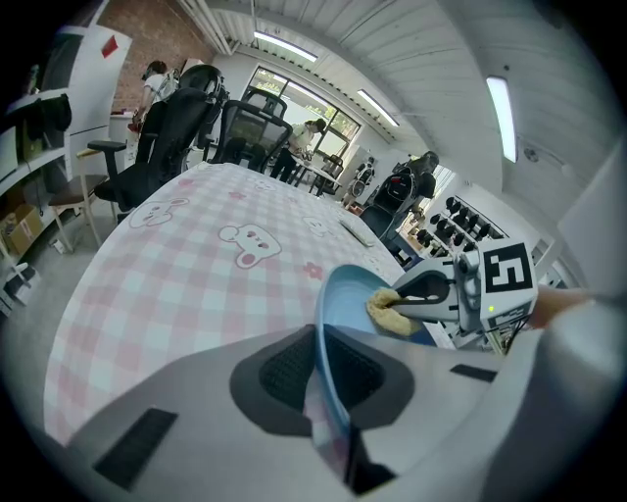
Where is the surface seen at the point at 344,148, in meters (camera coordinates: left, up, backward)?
(-0.995, 3.074, -3.847)

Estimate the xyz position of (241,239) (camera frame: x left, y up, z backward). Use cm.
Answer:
(9.5, 1.5, -19.0)

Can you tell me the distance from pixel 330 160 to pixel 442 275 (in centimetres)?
330.7

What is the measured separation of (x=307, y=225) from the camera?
31.8cm

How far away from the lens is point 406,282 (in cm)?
18.9

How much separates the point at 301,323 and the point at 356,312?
68 millimetres

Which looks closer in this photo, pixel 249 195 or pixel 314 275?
pixel 314 275

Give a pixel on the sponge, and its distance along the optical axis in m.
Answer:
(387, 313), 0.172 m

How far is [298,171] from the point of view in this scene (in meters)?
2.022

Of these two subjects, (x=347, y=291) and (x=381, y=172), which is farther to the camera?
(x=381, y=172)

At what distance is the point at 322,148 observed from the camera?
12.479 ft

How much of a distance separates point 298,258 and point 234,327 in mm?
132

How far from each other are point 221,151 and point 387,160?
4668mm

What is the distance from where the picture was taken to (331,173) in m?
2.973

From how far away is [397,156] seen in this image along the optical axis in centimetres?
372.6

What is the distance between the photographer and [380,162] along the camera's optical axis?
3816 millimetres

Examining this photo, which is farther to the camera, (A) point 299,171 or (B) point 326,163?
(B) point 326,163

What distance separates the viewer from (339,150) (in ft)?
12.711
